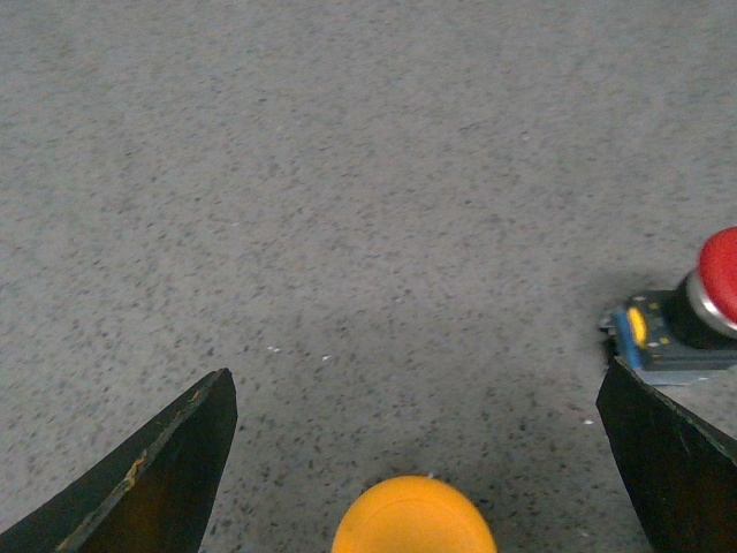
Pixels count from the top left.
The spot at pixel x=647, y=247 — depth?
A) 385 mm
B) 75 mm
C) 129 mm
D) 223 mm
D

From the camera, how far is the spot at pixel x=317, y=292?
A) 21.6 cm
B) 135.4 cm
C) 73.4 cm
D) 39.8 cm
A

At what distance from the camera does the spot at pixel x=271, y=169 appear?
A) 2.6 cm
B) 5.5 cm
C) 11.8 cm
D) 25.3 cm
D

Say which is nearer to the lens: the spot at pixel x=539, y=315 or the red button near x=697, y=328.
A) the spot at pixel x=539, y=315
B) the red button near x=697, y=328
B

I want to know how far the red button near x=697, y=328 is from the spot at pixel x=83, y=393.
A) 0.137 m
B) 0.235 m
B

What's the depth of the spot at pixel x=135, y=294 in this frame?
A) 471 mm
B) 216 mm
B

